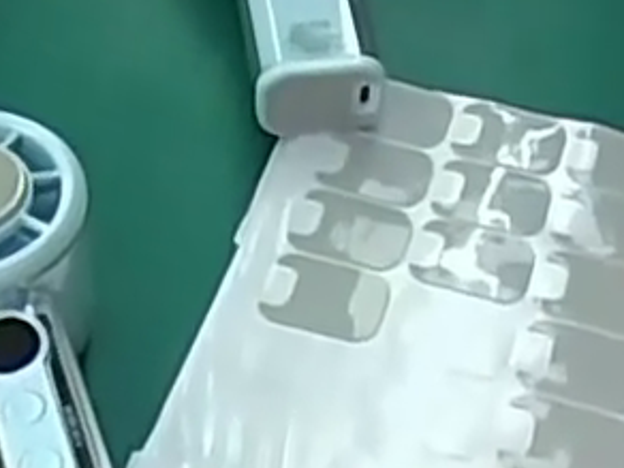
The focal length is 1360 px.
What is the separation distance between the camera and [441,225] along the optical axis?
0.407 meters

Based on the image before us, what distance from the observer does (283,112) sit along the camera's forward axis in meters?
0.417

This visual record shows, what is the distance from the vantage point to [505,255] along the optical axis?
1.302 ft

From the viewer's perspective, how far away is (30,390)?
310 mm

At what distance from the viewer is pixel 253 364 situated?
0.372 metres

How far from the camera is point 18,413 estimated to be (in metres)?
0.307

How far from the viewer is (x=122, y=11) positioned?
505mm

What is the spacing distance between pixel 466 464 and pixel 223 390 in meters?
0.067

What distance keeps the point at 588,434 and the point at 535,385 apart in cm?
2.0

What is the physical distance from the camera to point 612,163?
1.388ft

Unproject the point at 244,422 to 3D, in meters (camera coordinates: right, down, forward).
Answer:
(-0.017, 0.048, 0.356)

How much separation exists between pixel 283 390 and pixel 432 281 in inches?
2.26

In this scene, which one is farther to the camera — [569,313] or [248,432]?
[569,313]

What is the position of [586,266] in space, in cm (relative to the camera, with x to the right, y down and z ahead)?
(8.0, 0.9, 39.7)

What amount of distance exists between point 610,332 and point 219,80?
0.538 feet

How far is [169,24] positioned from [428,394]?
199 millimetres

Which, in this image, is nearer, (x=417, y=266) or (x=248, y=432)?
(x=248, y=432)

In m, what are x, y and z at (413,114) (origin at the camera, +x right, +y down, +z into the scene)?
(0.032, -0.038, 0.432)

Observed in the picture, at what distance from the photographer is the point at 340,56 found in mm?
407

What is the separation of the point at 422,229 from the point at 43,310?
0.408 ft
